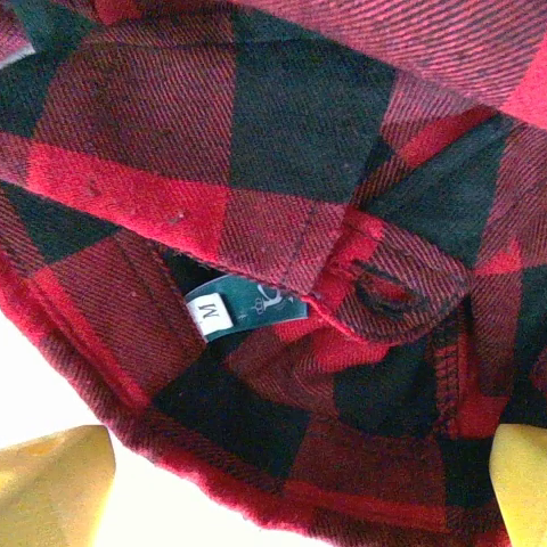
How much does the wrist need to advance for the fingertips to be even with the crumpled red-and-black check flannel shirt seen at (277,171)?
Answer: 0.6 inches.
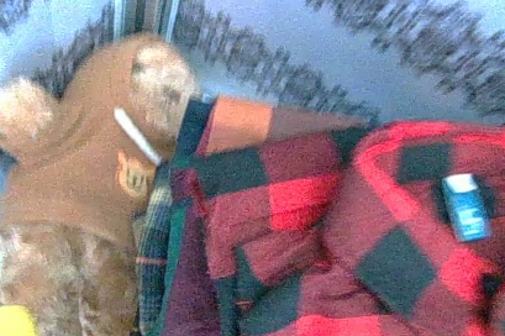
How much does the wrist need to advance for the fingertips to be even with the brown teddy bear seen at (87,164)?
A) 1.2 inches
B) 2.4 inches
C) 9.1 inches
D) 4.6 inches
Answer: C
